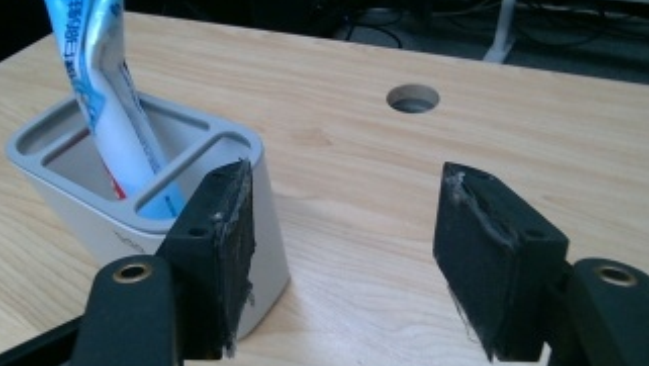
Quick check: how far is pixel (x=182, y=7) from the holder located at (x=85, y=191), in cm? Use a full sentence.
Pixel (x=182, y=7) and the holder located at (x=85, y=191) sit about 152.8 centimetres from each other.
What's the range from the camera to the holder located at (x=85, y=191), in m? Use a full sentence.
The holder located at (x=85, y=191) is at a depth of 0.205 metres.
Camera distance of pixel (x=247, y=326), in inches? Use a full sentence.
Seen from the camera, pixel (x=247, y=326) lies at a depth of 10.2 inches.
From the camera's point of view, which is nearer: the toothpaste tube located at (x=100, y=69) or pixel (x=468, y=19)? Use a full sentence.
Measured from the camera, the closer of the toothpaste tube located at (x=100, y=69) and pixel (x=468, y=19) is the toothpaste tube located at (x=100, y=69).
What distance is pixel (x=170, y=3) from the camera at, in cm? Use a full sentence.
In camera coordinates, pixel (x=170, y=3) has a depth of 151.9 centimetres.
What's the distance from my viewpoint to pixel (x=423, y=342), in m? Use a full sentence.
In this image, the depth of pixel (x=423, y=342) is roughly 0.255 metres.
